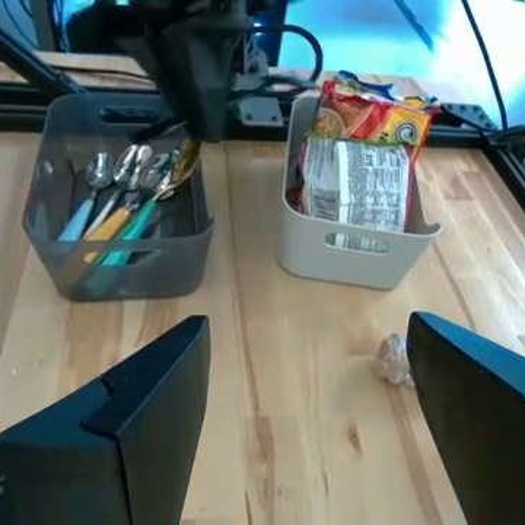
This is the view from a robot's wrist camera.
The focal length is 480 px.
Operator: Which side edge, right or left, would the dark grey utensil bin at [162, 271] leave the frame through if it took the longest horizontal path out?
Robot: right
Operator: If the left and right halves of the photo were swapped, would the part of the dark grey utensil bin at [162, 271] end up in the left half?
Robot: no
